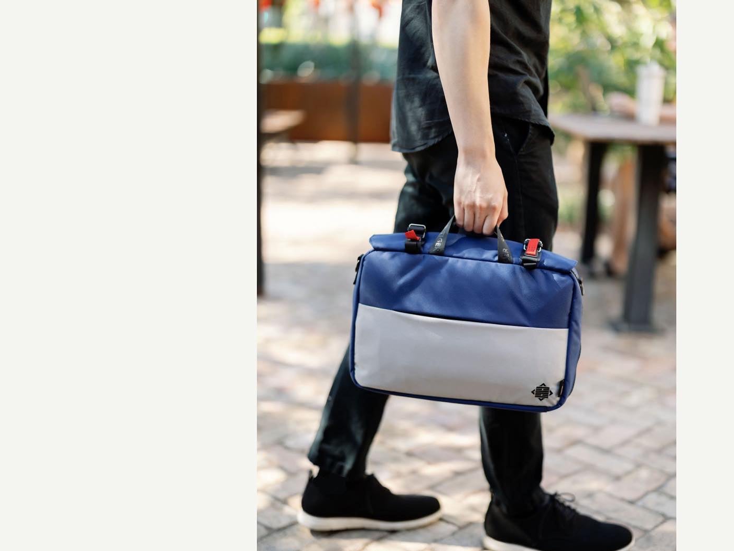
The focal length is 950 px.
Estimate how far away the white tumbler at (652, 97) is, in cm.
427.3
